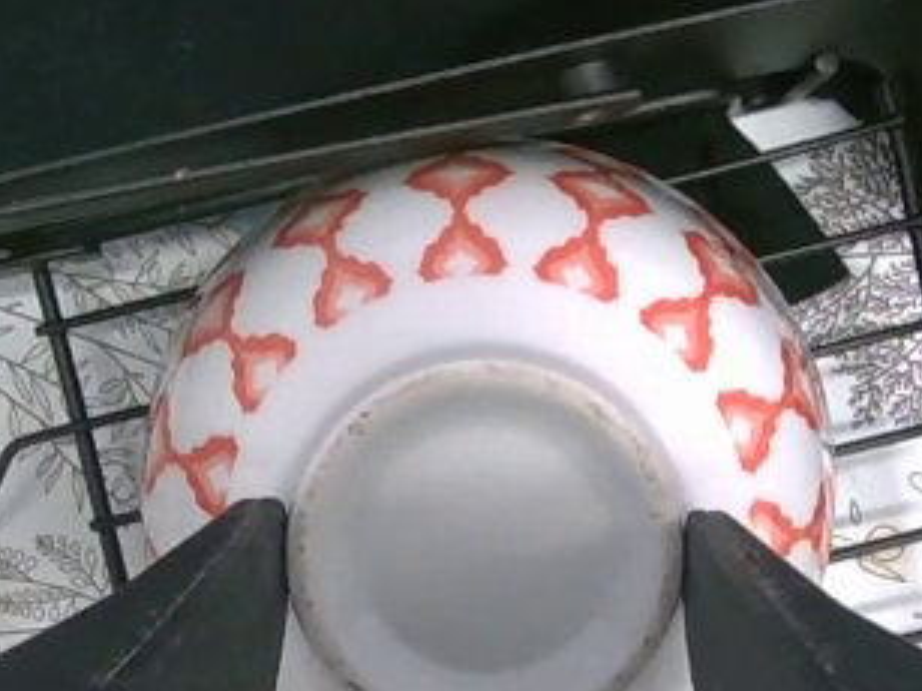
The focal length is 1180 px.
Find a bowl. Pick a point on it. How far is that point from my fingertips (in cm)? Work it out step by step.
Where the fingertips would meet: pixel (482, 535), depth ≈ 14.9 cm
Bowl: pixel (500, 359), depth ≈ 14.2 cm
Forward = object depth - fingertip depth = 14.2 - 14.9 = -0.7 cm
Right of the fingertips ≈ 0.2 cm
Down from the fingertips ≈ -2.2 cm
Total distance = sqrt(forward^2 + right^2 + down^2) = sqrt((-0.7)^2 + 0.2^2 + (-2.2)^2) = 2.3 cm
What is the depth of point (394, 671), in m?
0.142
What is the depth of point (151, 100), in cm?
19.4
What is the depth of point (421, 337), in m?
0.145
